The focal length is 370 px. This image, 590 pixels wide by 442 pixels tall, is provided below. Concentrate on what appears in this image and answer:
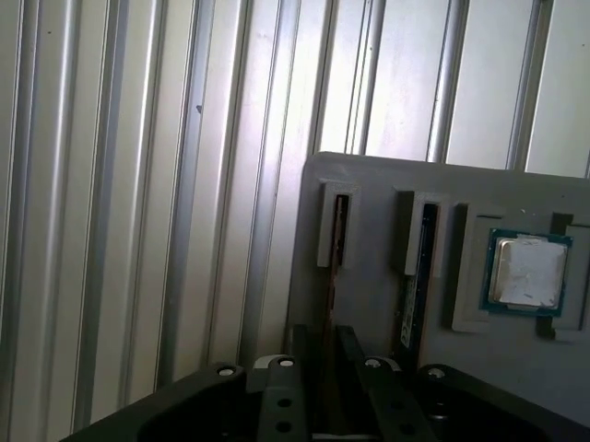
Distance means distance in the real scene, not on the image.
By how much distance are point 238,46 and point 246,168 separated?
5.6 centimetres

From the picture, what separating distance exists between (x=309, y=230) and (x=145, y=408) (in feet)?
0.328

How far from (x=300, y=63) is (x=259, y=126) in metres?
0.035

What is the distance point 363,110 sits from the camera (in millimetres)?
169

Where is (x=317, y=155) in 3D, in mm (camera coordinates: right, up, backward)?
(10, 32, -167)

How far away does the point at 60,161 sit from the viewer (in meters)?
0.171

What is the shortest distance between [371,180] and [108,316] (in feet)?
0.467

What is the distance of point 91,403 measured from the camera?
0.181m

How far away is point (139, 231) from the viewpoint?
6.85 inches

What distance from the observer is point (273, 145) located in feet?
0.559

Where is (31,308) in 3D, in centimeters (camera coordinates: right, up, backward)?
(-13.0, -4.1, -17.7)

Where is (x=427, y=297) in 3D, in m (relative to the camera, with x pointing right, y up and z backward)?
(0.054, -0.030, -0.149)

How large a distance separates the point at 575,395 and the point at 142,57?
0.853 ft

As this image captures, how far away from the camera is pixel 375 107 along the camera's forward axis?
169 mm

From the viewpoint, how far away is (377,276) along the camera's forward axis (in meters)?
0.168

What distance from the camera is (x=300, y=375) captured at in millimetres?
111

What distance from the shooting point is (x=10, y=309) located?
17.7cm

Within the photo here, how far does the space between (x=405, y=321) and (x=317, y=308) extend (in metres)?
0.040
